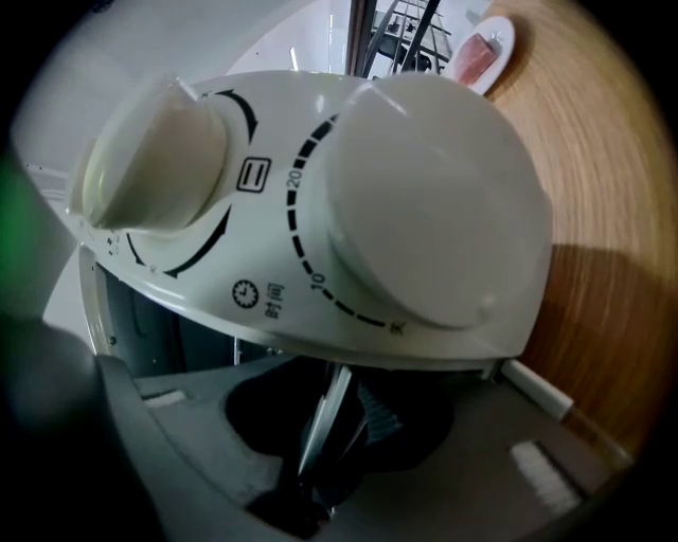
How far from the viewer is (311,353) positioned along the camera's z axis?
67 mm

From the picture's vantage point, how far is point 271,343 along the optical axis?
66 mm
